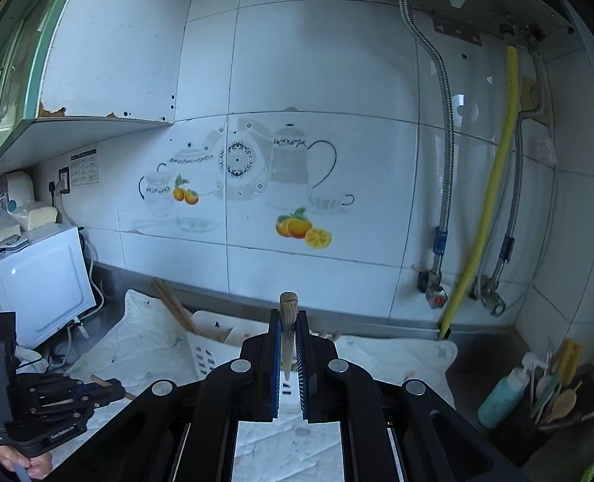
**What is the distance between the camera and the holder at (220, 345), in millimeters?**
326mm

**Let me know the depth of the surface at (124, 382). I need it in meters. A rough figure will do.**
0.35m

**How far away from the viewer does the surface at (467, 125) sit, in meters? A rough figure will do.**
0.33m

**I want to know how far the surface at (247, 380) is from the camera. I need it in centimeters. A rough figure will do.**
7cm

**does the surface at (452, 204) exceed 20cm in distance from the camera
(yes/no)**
yes

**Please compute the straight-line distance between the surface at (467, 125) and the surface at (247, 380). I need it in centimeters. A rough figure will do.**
47cm

